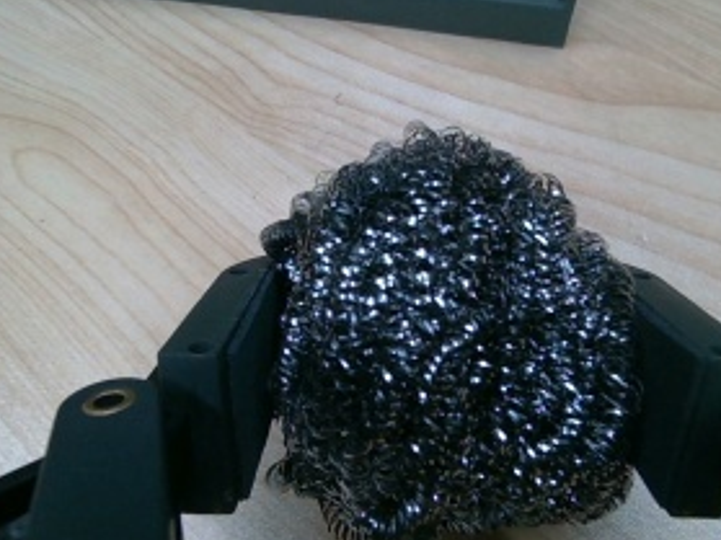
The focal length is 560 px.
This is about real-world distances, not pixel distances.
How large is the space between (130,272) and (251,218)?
0.107 feet

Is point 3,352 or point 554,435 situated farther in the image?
point 3,352

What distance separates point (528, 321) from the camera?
0.238 ft

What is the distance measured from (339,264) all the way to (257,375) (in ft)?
0.07

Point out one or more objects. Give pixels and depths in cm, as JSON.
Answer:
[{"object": "steel-wool scourer", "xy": [456, 357], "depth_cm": 6.8}]

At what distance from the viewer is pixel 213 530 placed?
0.11 meters

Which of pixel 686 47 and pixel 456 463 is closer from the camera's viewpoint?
pixel 456 463

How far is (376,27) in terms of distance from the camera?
17.4cm

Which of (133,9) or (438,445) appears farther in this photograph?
(133,9)

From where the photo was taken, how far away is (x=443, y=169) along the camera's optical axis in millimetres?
81

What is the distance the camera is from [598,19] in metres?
0.17

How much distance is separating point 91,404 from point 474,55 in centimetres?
14.1

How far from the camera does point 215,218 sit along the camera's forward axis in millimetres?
146

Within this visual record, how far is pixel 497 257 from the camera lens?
0.245ft

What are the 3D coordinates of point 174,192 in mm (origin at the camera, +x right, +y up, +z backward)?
(-49, 21, -152)

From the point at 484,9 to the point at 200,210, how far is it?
0.318 ft

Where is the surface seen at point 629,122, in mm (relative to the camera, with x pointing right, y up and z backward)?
(71, 39, -146)

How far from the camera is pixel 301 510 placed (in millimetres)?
110
